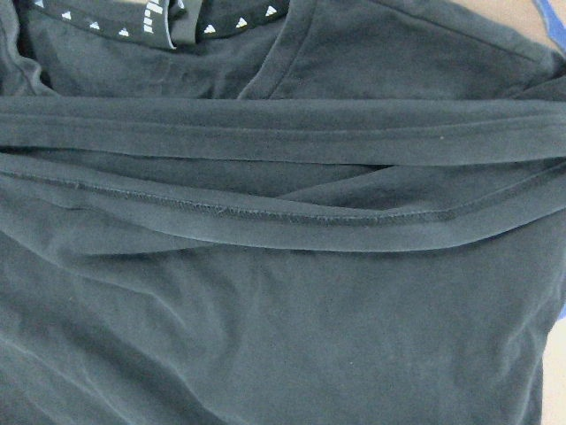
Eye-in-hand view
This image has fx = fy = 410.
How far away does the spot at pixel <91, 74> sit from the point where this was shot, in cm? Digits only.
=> 26.6
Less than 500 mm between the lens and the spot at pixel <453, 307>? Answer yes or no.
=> yes
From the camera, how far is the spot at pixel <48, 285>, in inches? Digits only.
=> 11.5
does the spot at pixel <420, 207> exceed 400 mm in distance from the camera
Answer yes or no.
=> no
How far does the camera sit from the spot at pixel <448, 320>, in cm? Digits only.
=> 25.8
